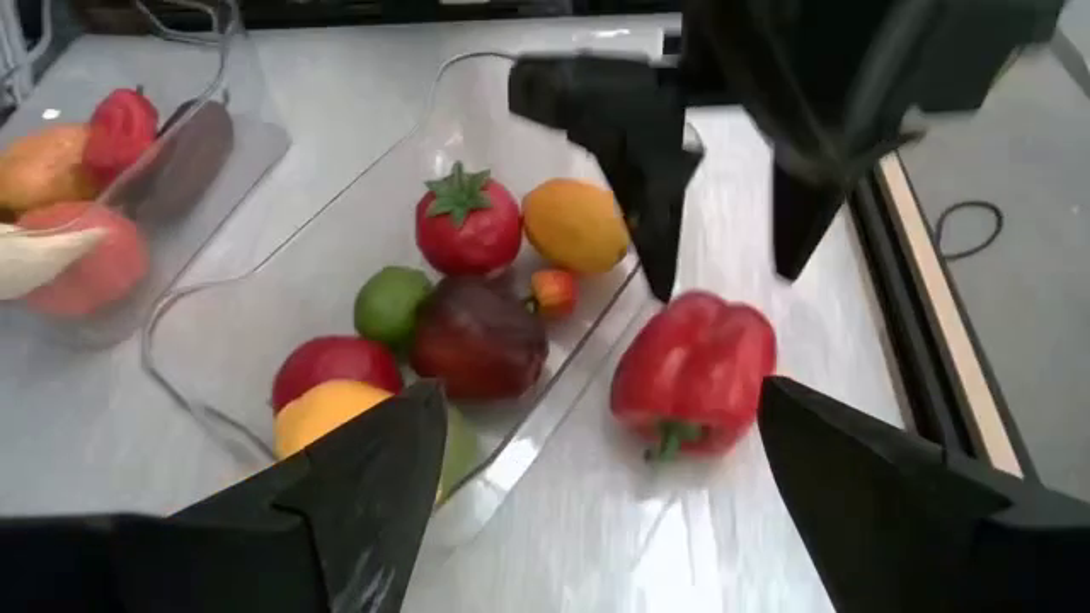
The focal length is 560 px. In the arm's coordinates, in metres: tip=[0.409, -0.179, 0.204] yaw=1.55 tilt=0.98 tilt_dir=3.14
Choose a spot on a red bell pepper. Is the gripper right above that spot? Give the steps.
Red bell pepper: pixel (694, 375)
Where the gripper would land: (582, 583)
Error right in the image ≈ 0.052 m
Error up in the image ≈ 0.076 m
Image right, in the arm's axes = (cos(yaw), sin(yaw)) = (cos(1.55), sin(1.55)) = (0.021, 1.000)
Image up, in the arm's axes = (-sin(yaw), cos(yaw)) = (-1.000, 0.021)
Move = error right * image right + error up * image up = 0.052 * (0.021, 1.000) + 0.076 * (-1.000, 0.021) = (-0.075, 0.054) m
Target = tip + move = (0.409, -0.179) + (-0.075, 0.054) = (0.334, -0.125) m
Length of the move = sqrt((-0.075)^2 + 0.054^2) = 0.092 m
Lined up (within 0.02 m)? 0.092 >= 0.02, so no
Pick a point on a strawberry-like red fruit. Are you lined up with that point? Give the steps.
Strawberry-like red fruit: pixel (467, 222)
Where the gripper would land: (582, 583)
Error right in the image ≈ -0.063 m
Error up in the image ≈ 0.174 m
Image right, in the arm's axes = (cos(yaw), sin(yaw)) = (cos(1.55), sin(1.55)) = (0.021, 1.000)
Image up, in the arm's axes = (-sin(yaw), cos(yaw)) = (-1.000, 0.021)
Move = error right * image right + error up * image up = -0.063 * (0.021, 1.000) + 0.174 * (-1.000, 0.021) = (-0.175, -0.059) m
Target = tip + move = (0.409, -0.179) + (-0.175, -0.059) = (0.234, -0.238) m
Length of the move = sqrt((-0.175)^2 + (-0.059)^2) = 0.185 m
Lined up (within 0.02 m)? 0.185 >= 0.02, so no
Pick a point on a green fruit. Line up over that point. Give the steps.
Green fruit: pixel (392, 303)
Where the gripper would land: (582, 583)
Error right in the image ≈ -0.104 m
Error up in the image ≈ 0.133 m
Image right, in the arm's axes = (cos(yaw), sin(yaw)) = (cos(1.55), sin(1.55)) = (0.021, 1.000)
Image up, in the arm's axes = (-sin(yaw), cos(yaw)) = (-1.000, 0.021)
Move = error right * image right + error up * image up = -0.104 * (0.021, 1.000) + 0.133 * (-1.000, 0.021) = (-0.135, -0.101) m
Target = tip + move = (0.409, -0.179) + (-0.135, -0.101) = (0.274, -0.280) m
Length of the move = sqrt((-0.135)^2 + (-0.101)^2) = 0.169 m
Lined up to begin with (within 0.02 m)? 0.169 >= 0.02, so no
